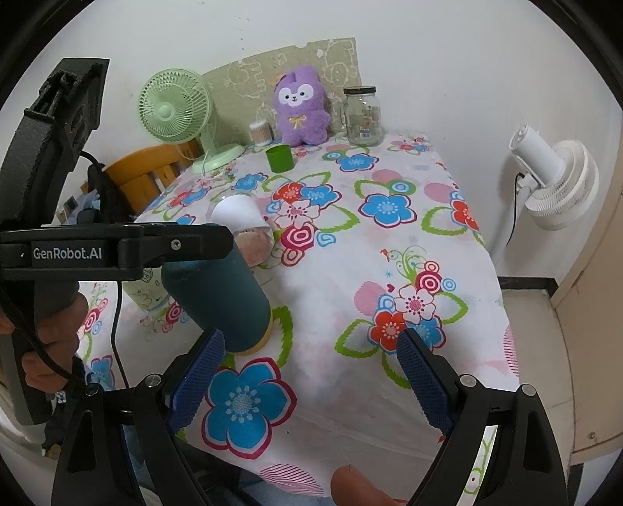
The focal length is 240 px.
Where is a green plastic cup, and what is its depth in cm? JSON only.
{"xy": [280, 155], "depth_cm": 43.5}
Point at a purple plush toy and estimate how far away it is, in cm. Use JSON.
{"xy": [303, 120], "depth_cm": 51.0}
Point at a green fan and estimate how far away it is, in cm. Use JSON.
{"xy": [174, 101], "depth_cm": 40.1}
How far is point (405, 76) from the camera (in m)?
0.443
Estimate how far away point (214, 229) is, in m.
0.121
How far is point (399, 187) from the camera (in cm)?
35.1
